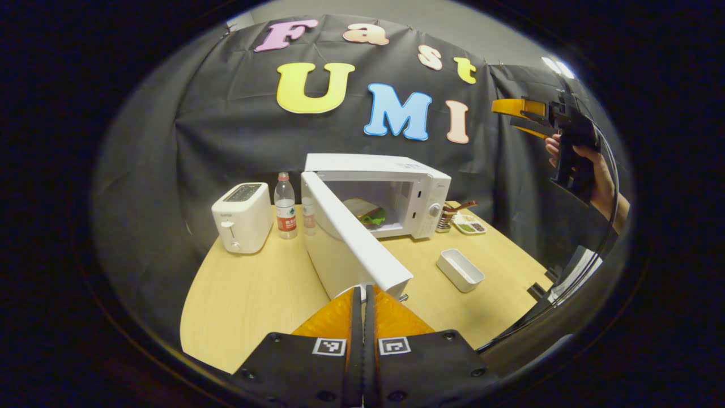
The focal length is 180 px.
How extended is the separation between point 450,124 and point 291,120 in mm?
849

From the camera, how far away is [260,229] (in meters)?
0.492

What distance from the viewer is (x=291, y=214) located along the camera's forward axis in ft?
1.833

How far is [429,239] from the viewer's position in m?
0.663

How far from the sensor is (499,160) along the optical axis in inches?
36.46

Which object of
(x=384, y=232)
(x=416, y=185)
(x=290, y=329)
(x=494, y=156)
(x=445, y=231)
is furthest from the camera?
(x=494, y=156)

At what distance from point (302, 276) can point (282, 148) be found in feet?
1.981

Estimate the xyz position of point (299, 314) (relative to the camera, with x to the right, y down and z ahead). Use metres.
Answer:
(-0.137, 0.270, 0.316)

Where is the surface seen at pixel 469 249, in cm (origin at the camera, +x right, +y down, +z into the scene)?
(42.1, 19.0, 60.3)

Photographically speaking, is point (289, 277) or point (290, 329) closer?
point (290, 329)

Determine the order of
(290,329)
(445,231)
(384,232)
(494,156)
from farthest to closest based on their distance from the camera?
(494,156) > (445,231) > (384,232) > (290,329)

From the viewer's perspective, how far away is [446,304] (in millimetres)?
370

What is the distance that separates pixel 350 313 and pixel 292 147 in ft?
2.577

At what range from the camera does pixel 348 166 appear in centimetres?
50.9

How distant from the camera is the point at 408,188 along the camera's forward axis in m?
0.585

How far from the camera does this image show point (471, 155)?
37.96 inches

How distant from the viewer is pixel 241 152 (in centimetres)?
64.9

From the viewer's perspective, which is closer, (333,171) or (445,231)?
(333,171)

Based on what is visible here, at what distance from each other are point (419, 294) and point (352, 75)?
101.0 cm

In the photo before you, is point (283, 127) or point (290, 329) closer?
point (290, 329)

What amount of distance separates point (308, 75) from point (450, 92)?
2.598ft

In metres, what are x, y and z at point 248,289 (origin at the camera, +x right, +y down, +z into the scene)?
(-0.288, 0.237, 0.348)

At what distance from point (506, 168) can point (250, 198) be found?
1371 mm
